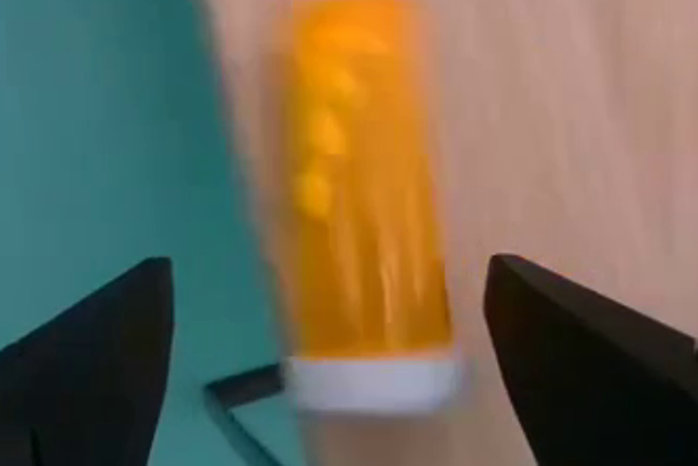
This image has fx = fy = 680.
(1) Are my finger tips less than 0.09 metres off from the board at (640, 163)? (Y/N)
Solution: Y
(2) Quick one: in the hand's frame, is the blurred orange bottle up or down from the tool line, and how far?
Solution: Up: 0.014 metres
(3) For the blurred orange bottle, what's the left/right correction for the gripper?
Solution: Right: 0.006 metres
